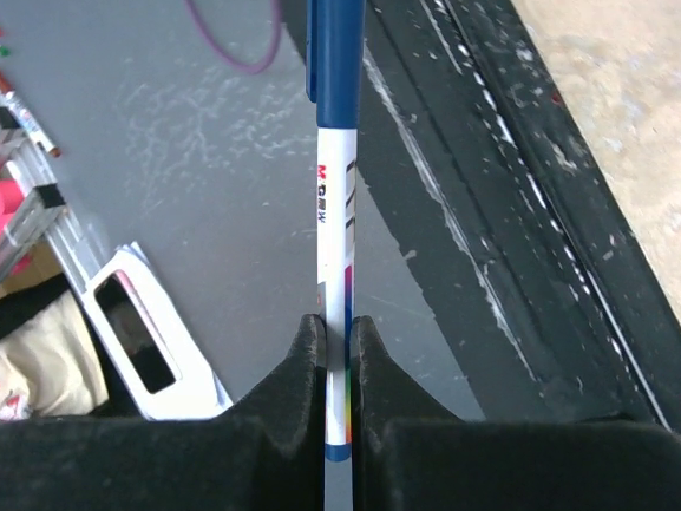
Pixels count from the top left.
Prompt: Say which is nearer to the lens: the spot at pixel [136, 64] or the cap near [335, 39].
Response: cap near [335, 39]

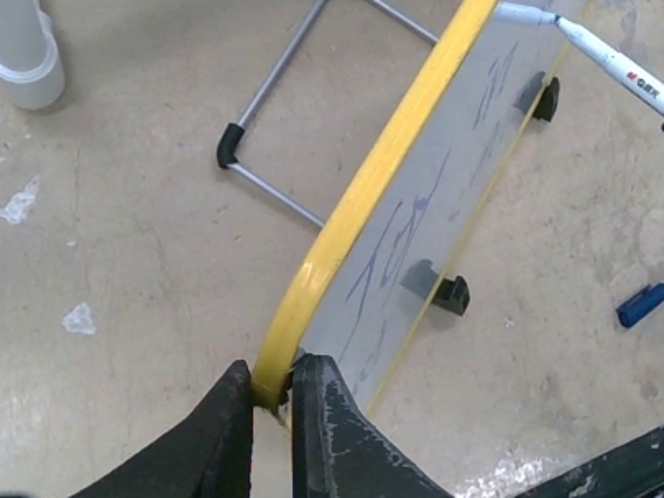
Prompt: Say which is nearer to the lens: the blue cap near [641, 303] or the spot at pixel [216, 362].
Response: spot at pixel [216, 362]

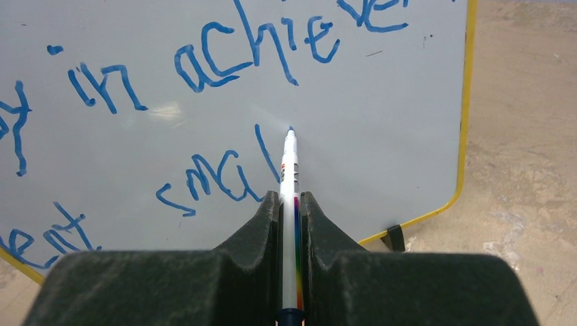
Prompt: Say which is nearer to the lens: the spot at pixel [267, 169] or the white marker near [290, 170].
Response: white marker near [290, 170]

